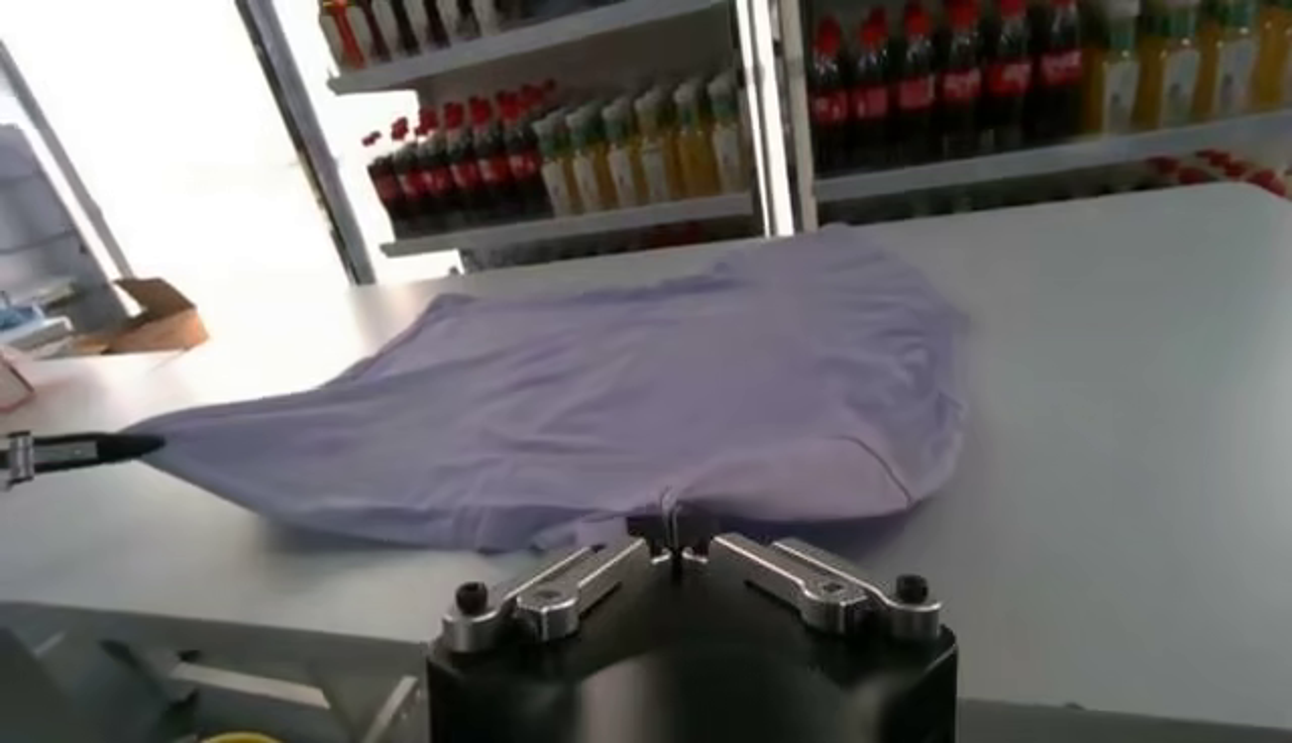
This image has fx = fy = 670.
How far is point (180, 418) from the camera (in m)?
0.46
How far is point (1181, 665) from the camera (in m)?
0.25
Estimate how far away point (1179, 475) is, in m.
0.33
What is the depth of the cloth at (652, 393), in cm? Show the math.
Physical size ~ 54.2 cm
Edges: (164, 445), (961, 361)
Size in pixels = sqrt((961 - 164)**2 + (445 - 361)**2) = 801 px
Depth = focal length * physical size / size in pixels = 670 * 54.2 / 801 = 45.3 cm
